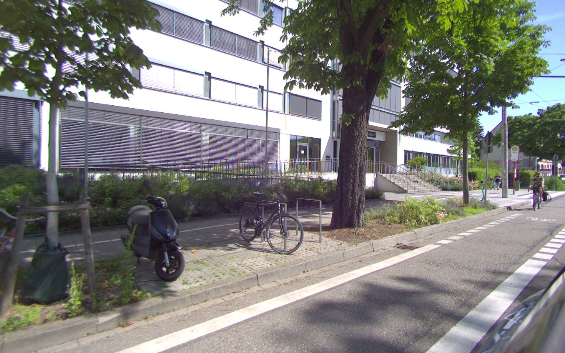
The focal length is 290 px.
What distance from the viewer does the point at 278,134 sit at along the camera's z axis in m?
21.2

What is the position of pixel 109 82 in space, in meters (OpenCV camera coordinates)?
(-2.19, -1.12, 3.77)

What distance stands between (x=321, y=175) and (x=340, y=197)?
7.64 metres

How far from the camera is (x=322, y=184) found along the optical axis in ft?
44.6

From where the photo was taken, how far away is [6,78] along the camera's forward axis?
9.84 feet

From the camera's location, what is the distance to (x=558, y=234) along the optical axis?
752 centimetres

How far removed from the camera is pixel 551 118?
101ft

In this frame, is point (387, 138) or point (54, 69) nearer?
point (54, 69)

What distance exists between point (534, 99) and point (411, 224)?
1631cm

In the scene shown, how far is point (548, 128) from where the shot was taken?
1222 inches

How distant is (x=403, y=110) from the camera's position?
49.3 ft

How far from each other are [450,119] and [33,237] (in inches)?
549

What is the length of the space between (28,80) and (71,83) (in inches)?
31.8

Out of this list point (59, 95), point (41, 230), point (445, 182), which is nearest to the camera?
point (59, 95)

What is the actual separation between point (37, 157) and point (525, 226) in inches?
677

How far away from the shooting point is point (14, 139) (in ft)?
36.5

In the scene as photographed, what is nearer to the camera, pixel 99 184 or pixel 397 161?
pixel 99 184

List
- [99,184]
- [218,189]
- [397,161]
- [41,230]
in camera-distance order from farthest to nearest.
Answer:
[397,161], [218,189], [99,184], [41,230]

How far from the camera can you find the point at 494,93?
12733 millimetres

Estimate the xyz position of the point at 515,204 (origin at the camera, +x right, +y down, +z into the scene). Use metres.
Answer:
(11.64, 1.50, 14.38)

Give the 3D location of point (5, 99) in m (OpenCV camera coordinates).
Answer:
(-10.24, -2.64, 10.93)

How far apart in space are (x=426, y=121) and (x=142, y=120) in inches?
542

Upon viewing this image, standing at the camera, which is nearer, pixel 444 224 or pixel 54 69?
pixel 54 69
